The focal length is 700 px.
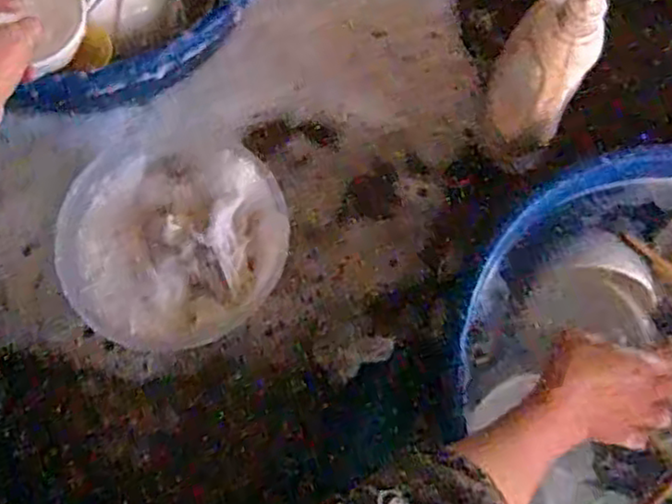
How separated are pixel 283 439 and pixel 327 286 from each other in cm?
15.7

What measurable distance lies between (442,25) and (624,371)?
44.4 cm

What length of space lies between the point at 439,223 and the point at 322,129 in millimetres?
167

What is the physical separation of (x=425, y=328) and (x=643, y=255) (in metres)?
0.210

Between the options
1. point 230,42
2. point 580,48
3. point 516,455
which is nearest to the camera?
point 516,455

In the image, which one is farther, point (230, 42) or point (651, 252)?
point (230, 42)

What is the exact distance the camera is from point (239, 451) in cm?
64.1

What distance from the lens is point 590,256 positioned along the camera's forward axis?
0.648m

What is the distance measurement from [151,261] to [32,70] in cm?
20.2

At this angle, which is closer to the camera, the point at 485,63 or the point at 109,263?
the point at 109,263

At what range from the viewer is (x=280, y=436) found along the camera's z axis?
64.6 cm

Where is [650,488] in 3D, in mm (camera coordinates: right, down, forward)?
(256, 190, 618)

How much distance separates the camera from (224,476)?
2.059 feet

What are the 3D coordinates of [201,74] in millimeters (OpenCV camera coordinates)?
(-154, -202, 775)

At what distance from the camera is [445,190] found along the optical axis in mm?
753

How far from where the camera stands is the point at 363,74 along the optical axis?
79.1 centimetres

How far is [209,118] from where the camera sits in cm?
76.8

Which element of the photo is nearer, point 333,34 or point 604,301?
point 604,301

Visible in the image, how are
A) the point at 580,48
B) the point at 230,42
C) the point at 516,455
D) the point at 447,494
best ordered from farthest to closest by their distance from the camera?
the point at 230,42
the point at 580,48
the point at 516,455
the point at 447,494

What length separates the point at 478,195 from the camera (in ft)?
2.449

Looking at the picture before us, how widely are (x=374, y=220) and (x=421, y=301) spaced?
10.3cm

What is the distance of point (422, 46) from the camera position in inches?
31.55

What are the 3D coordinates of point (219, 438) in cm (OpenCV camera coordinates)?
(-10.5, 16.4, 65.2)
